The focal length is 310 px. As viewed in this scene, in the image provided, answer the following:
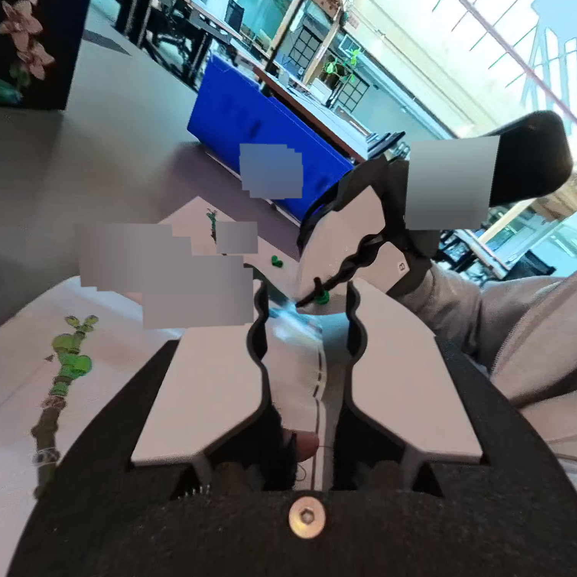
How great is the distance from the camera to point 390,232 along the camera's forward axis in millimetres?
213

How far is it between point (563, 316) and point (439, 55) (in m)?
6.22

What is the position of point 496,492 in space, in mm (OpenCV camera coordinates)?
(38, 37, 52)

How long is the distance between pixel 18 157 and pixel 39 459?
219 millimetres

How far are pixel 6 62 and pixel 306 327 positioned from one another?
0.30 m

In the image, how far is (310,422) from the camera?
0.670 ft

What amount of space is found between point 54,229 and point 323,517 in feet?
0.76

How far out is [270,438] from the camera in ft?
0.25

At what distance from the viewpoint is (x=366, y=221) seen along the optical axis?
7.28 inches

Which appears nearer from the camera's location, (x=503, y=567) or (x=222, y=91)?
(x=503, y=567)

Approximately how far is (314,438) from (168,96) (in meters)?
0.62

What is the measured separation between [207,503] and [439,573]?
37 mm

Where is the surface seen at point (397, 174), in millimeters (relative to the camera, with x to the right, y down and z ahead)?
(75, -76, 207)

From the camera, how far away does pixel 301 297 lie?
0.508 ft

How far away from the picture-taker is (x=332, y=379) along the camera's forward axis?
0.25 m

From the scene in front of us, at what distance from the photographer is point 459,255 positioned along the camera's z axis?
3.85 meters

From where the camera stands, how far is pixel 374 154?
195.7 cm

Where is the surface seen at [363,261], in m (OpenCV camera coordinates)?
(0.049, -0.017, 0.193)

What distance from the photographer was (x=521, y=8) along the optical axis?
4.01m
